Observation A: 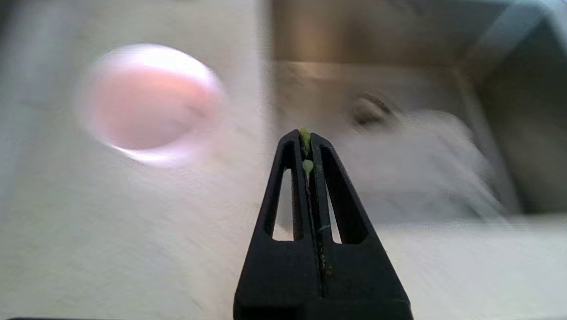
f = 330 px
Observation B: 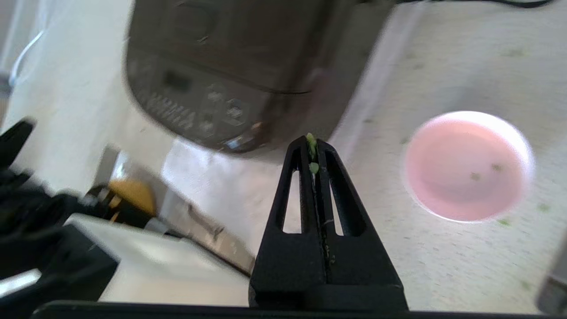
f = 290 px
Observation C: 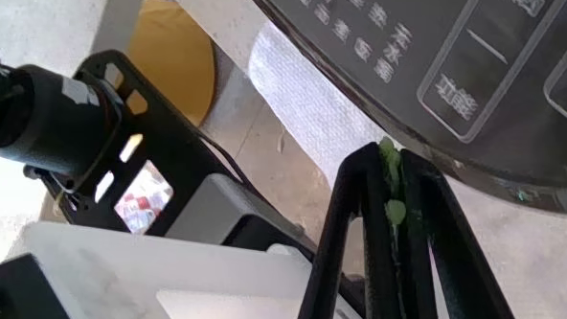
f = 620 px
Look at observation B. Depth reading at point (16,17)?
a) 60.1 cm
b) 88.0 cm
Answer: b
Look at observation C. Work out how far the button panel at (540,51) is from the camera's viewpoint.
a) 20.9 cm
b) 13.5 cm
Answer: b
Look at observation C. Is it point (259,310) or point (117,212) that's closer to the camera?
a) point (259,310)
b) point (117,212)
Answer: a
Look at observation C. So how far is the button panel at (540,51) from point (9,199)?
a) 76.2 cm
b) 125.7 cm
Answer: a
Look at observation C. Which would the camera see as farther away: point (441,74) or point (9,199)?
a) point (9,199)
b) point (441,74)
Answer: a
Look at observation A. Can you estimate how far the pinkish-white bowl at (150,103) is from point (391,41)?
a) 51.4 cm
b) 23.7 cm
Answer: a
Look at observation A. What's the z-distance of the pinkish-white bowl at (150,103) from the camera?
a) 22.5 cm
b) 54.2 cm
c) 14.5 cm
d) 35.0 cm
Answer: d
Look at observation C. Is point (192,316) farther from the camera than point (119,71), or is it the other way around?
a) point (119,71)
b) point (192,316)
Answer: a
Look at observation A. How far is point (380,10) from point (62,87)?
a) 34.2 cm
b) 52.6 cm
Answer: b
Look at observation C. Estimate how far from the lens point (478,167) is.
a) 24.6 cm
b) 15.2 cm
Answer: b
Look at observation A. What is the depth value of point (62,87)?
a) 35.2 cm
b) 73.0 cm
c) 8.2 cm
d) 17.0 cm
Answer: a
